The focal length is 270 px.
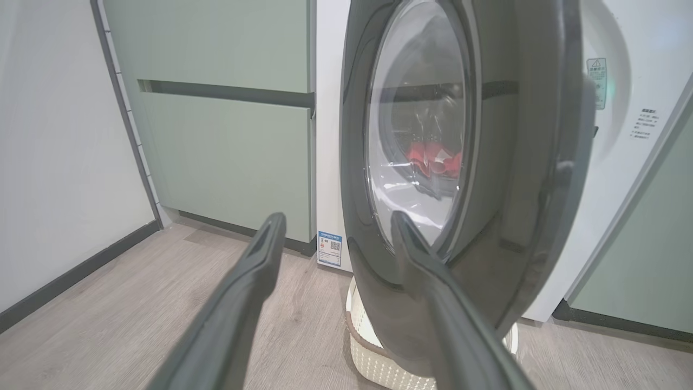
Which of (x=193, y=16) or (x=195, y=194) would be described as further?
(x=195, y=194)

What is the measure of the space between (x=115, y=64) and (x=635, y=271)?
4.614ft

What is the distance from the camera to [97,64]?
0.680m

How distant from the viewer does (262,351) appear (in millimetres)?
611

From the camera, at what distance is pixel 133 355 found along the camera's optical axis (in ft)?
1.910

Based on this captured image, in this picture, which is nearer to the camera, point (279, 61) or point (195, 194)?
point (279, 61)

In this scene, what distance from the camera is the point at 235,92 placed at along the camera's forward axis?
26.12 inches

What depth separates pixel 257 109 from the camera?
25.83 inches

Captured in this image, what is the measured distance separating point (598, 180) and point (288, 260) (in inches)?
31.99

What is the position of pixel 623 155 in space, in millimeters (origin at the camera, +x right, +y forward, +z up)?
(491, 447, 89)

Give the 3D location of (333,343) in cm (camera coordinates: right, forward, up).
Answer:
(-3.2, 63.4, -33.1)

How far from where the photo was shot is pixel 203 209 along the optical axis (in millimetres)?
898

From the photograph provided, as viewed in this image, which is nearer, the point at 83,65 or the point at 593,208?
the point at 593,208

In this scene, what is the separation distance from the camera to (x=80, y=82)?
655 mm

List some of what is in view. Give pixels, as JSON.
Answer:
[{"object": "clothes", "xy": [432, 159]}]

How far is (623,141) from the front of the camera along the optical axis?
0.437 metres

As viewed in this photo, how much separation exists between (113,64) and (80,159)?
283 millimetres

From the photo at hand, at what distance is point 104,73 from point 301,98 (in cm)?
58.7
